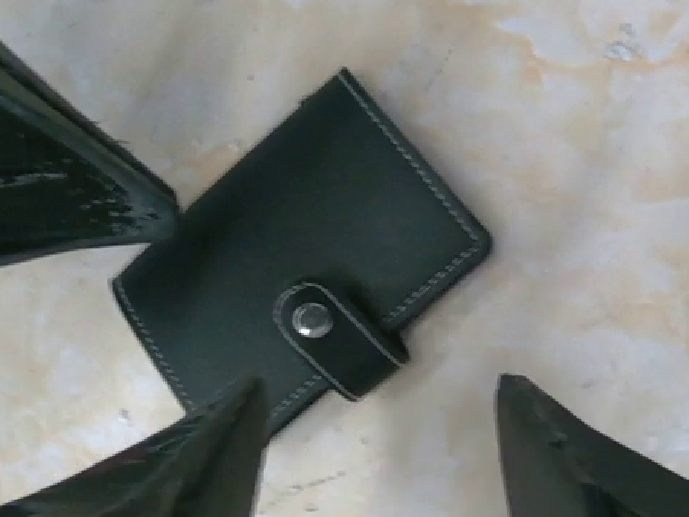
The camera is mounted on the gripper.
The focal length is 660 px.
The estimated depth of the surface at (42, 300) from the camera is 0.248 m.
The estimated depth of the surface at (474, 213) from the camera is 0.205 m.
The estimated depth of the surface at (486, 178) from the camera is 0.205 m.
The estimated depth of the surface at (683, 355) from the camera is 0.183 m.
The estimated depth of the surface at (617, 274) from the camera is 0.191 m.
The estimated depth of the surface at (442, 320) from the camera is 0.205 m.
